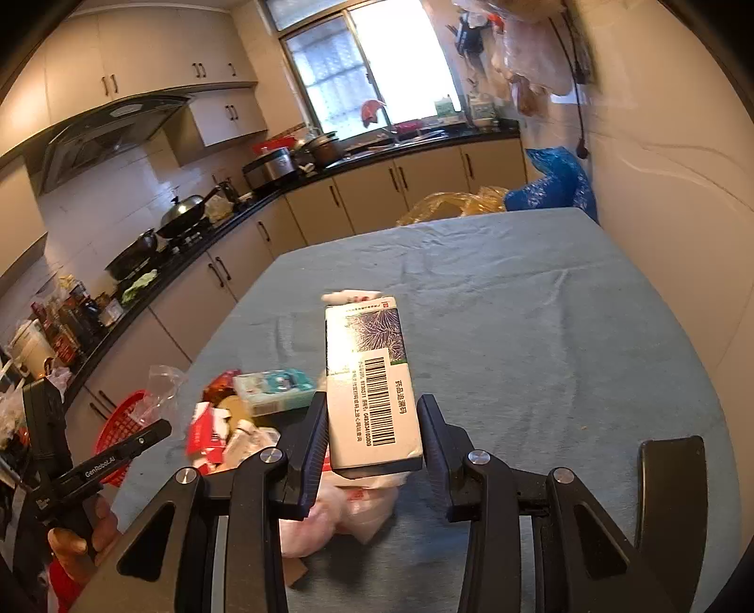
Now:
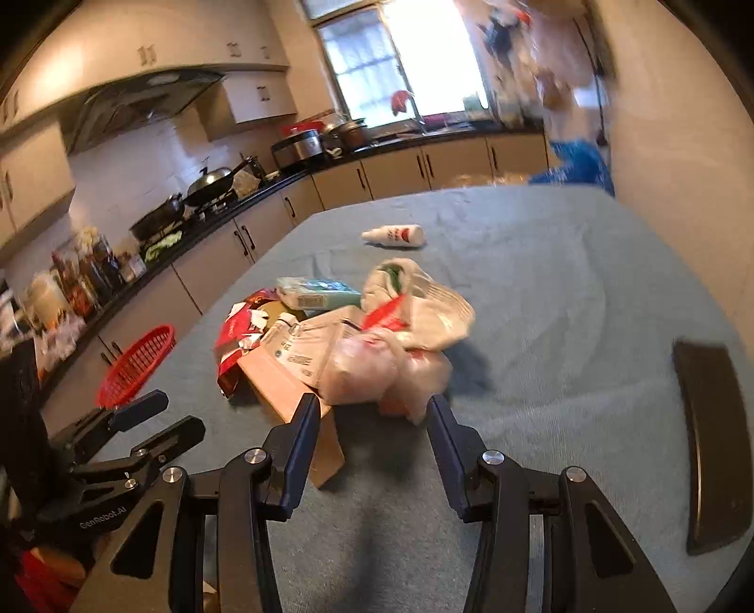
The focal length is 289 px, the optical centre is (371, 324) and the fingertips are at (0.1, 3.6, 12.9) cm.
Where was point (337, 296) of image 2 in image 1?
[293, 398]
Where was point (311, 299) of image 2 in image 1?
[266, 406]
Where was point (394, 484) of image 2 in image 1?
[349, 590]
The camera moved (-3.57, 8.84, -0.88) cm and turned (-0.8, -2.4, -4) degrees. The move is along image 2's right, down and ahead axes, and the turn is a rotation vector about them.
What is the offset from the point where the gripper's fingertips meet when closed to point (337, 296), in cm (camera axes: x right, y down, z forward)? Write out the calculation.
Match in image 1: (293, 398)
Lens distortion: small
Corrected for the turn = (293, 398) rotated by (0.8, 2.4, 4) degrees = (301, 388)
Shift in y = 388 - 296 = 92 px
Pixels from centre = 388 - 324 = 64 px
Depth = (focal length × move down - pixels from centre × move ahead) / shift = (289 × 8.84 - 64 × (-0.88)) / 92 = (2554.76 - (-56.32)) / 92 = 2611.08 / 92 = 28.4 cm
Right of the camera = (x - centre x) × depth / focal length = (337 - 371) × 28.4 / 289 = -3.3 cm
Down from the camera = (y - centre y) × depth / focal length = (296 - 324) × 28.4 / 289 = -2.8 cm
From the fingertips = (right, down, depth) - fingertips = (-3.3, -2.8, 28.4) - (0.1, 3.6, 12.9) = (-3.4, -6.4, 15.5) cm
If I closed now, would that point be between the fingertips? no
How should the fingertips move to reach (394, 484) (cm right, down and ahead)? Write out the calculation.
Match in image 1: (349, 590)
Lens distortion: too large to triangulate
Depth ≈ 14.8 cm
Right of the camera ≈ 1.3 cm
Down from the camera ≈ 9.1 cm
From the fingertips = (right, down, depth) - fingertips = (1.3, 9.1, 14.8) - (0.1, 3.6, 12.9) = (1.2, 5.5, 1.9) cm
If I closed now, would that point be between the fingertips? no
